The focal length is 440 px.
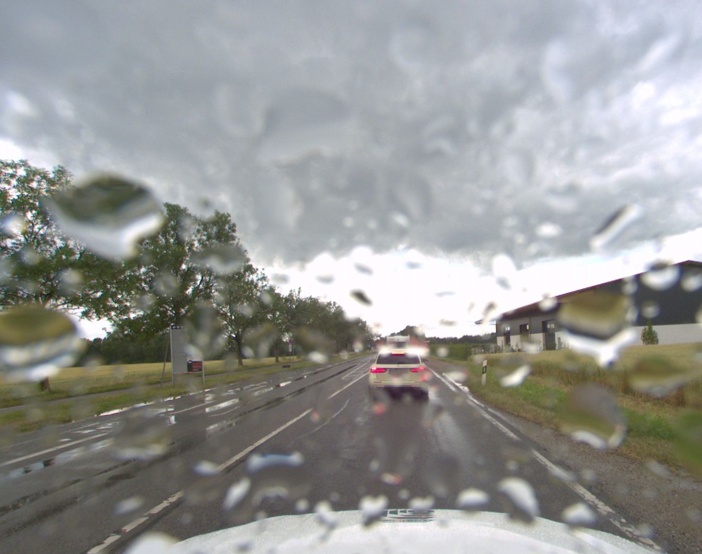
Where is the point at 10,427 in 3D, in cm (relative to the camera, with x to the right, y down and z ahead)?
(-859, 386, 1162)

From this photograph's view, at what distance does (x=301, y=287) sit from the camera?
3164 inches

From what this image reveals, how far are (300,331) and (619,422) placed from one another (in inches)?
2754

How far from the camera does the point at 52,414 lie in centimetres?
1452

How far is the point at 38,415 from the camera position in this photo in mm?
14277

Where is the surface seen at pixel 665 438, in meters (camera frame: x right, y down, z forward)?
(4.72, 2.37, 5.90)

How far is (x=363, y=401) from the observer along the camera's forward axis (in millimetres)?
11910

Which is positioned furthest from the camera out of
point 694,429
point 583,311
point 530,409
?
point 583,311

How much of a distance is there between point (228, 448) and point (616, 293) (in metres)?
55.8

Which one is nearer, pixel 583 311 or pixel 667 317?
pixel 667 317

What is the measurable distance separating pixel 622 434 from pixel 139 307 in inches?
1346

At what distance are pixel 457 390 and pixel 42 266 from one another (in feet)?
64.1

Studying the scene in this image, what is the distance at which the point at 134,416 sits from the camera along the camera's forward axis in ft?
40.1

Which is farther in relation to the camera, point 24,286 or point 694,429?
point 24,286

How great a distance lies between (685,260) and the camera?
49555 millimetres

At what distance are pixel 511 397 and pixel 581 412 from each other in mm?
2592

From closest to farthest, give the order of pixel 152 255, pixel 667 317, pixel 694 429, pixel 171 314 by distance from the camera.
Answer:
pixel 694 429 < pixel 152 255 < pixel 171 314 < pixel 667 317

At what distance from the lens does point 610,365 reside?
46.2 feet

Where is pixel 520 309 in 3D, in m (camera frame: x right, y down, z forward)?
(28.87, 5.55, 71.97)

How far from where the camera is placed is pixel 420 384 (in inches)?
477

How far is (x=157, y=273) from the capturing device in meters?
34.8

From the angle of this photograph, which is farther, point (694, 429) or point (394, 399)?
point (394, 399)

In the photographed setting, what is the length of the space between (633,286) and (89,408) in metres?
55.8
